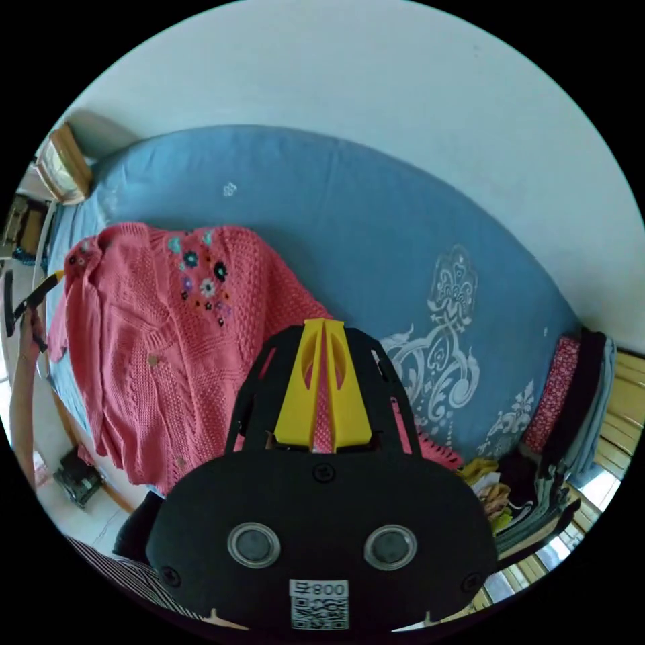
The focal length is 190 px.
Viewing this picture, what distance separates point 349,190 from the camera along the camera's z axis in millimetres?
218

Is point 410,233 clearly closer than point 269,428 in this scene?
No

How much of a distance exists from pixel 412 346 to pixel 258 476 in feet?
0.841

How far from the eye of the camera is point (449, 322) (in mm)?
252

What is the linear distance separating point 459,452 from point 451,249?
0.406 metres

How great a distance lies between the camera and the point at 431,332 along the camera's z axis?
0.252 meters

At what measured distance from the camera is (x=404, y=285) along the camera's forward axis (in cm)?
24.0

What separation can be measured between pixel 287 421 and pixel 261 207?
0.260 m

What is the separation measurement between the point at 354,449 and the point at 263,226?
0.258 m

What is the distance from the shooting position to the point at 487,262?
24.3cm

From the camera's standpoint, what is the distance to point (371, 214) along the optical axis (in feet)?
0.736

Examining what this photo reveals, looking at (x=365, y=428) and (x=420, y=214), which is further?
(x=420, y=214)

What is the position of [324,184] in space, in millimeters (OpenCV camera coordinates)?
(-3, -198, 215)

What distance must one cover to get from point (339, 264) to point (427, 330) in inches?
6.23

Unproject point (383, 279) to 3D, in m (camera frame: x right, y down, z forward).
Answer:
(0.076, -0.064, 0.238)

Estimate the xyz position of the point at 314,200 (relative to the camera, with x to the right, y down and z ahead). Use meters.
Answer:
(-0.015, -0.171, 0.218)

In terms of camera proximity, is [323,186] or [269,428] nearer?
[269,428]

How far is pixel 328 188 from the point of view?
0.216 meters

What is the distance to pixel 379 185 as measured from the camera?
0.715 feet

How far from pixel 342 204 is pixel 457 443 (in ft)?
1.578

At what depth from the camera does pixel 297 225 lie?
223 millimetres
